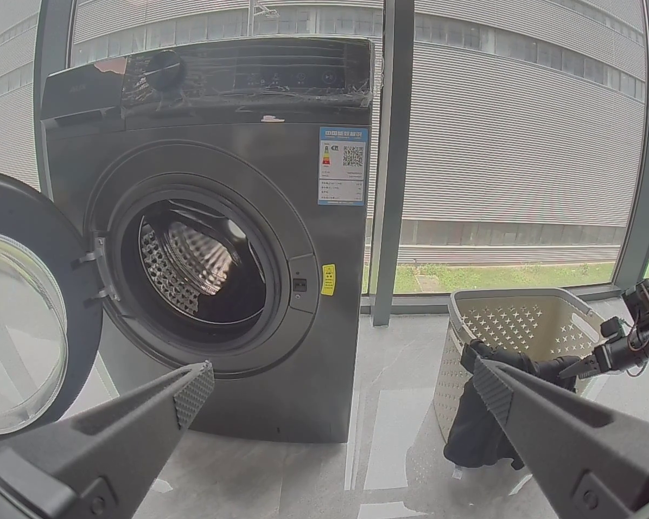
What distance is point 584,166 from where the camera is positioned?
3.133 ft

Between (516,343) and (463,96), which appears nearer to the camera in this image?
(516,343)

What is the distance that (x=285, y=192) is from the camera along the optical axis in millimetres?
395

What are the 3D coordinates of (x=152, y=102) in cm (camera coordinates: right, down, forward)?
(-25.5, -22.1, 33.5)

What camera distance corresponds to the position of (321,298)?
1.529ft

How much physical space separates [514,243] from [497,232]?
11.6 cm

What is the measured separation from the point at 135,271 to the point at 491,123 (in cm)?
122.2

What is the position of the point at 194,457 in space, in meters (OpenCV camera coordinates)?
(-0.316, 0.493, 0.590)

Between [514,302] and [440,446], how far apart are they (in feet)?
1.38

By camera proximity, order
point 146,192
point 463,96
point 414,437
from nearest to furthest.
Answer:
point 146,192
point 414,437
point 463,96

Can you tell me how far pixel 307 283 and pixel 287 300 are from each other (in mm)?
48

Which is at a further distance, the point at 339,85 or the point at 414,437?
the point at 414,437

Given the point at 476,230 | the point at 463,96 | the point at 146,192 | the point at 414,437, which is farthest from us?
the point at 476,230

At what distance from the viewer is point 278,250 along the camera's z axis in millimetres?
441

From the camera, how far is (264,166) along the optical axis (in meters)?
0.38

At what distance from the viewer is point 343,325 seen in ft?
1.60

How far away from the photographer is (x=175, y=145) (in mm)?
370

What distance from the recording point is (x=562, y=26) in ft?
2.28

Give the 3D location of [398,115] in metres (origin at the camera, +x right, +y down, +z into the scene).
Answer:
(0.233, -0.449, 0.796)

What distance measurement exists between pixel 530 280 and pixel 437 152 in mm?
828

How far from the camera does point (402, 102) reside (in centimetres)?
77.9

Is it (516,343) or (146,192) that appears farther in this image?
(516,343)

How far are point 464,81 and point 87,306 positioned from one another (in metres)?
1.27
